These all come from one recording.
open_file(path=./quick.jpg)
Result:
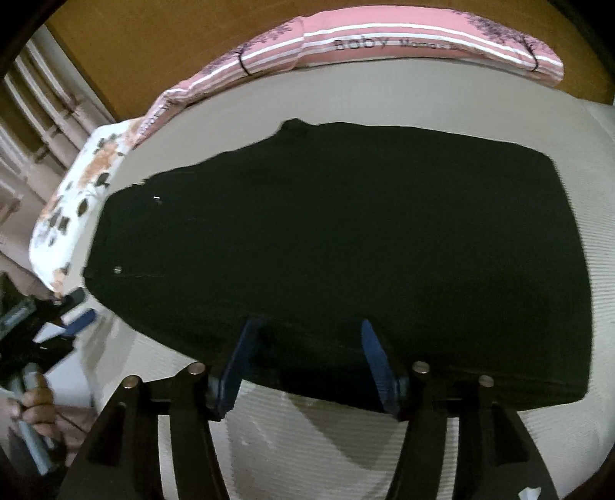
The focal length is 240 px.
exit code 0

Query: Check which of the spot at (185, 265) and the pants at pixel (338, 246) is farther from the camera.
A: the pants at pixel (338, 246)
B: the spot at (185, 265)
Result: B
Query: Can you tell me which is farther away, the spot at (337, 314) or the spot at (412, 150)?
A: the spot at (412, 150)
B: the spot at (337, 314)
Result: A
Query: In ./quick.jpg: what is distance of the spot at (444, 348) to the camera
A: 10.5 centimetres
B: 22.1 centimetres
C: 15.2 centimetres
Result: A
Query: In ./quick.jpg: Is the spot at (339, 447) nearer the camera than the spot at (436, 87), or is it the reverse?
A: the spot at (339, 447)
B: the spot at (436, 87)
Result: A
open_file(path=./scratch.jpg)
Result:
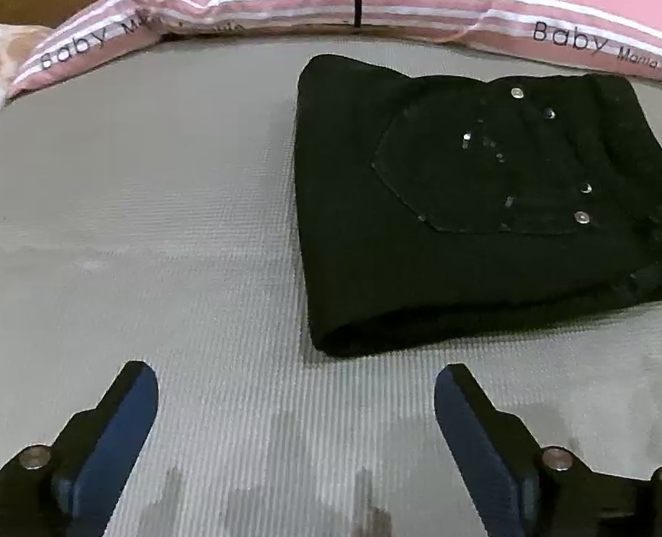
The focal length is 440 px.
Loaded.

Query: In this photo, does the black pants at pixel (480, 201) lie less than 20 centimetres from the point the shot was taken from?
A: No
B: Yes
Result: A
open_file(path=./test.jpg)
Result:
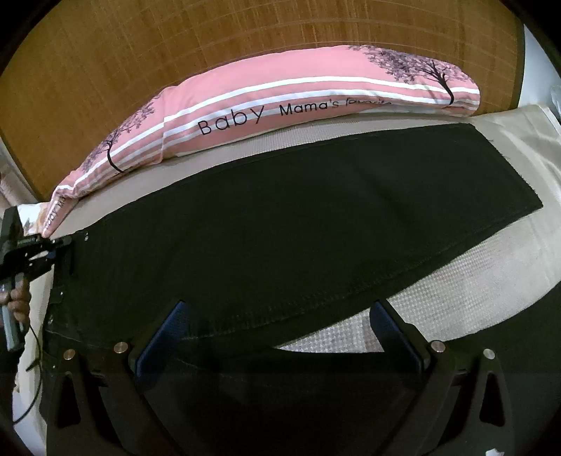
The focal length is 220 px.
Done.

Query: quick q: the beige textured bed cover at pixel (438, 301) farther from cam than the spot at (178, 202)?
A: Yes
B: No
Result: B
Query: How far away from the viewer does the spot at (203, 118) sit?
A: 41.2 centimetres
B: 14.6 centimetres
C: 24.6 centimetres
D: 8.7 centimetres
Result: C
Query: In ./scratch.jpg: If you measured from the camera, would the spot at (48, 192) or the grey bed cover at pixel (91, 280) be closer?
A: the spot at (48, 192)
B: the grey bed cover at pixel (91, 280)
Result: B
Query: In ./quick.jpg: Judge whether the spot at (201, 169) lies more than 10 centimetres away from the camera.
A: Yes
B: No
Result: A
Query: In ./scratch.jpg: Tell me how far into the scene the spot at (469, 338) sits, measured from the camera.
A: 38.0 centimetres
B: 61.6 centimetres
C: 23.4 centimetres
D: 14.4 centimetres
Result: C
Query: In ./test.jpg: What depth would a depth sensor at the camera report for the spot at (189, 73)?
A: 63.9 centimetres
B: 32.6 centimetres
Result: B
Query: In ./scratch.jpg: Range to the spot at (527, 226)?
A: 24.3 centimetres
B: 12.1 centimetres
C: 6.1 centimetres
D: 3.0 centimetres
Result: A
